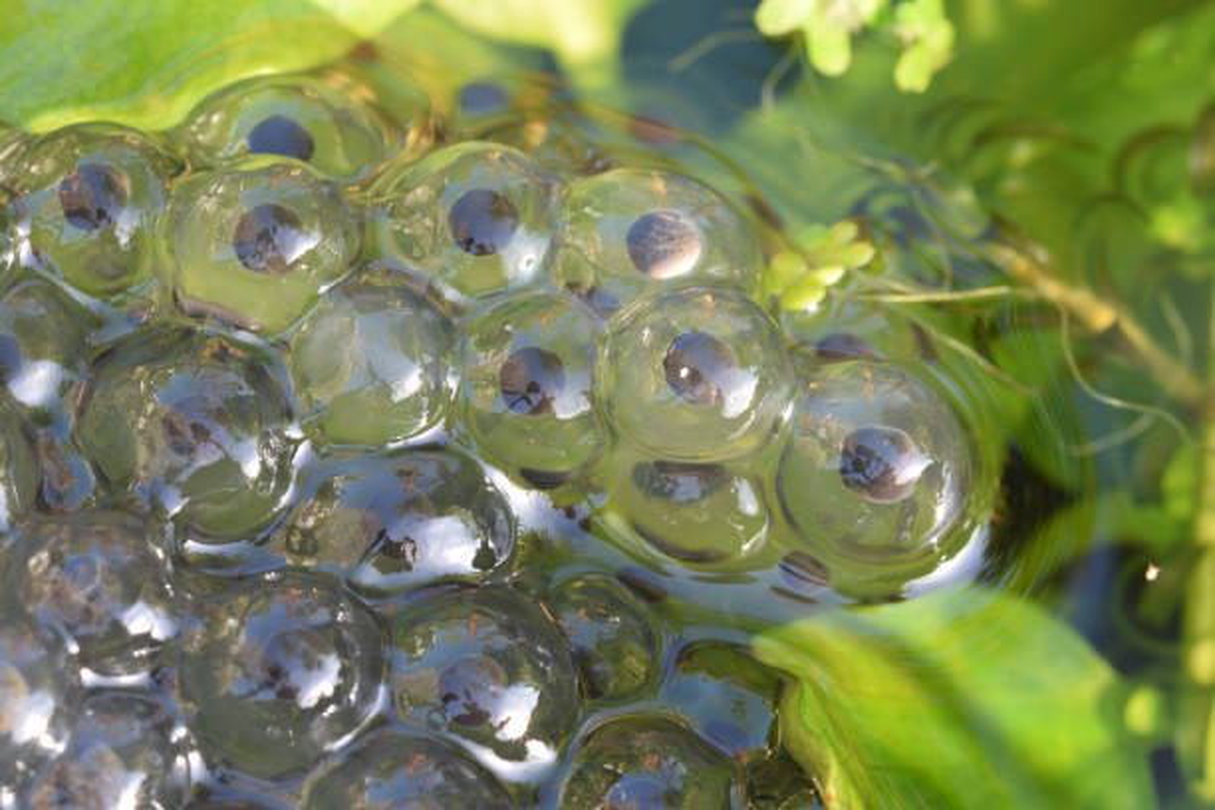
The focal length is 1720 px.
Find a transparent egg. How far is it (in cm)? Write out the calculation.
Position in the image: (300, 124)
Edges: (185, 122), (427, 128)
Apparent span = √((427 - 185)² + (128 - 122)²) = 242 px
Physical span ≈ 1.1 cm
Distance from the camera = focal length · physical span / apparent span = 1720 · 1.1 / 242 = 7.8 cm
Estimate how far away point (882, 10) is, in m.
0.08
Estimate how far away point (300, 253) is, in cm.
7.2
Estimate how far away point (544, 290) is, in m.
0.07
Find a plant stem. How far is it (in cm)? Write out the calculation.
Position in the image: (1118, 322)
Edges: (989, 245), (1214, 405)
Apparent span = √((1214 - 989)² + (405 - 245)²) = 276 px
Physical span ≈ 1.3 cm
Distance from the camera = focal length · physical span / apparent span = 1720 · 1.3 / 276 = 8.1 cm
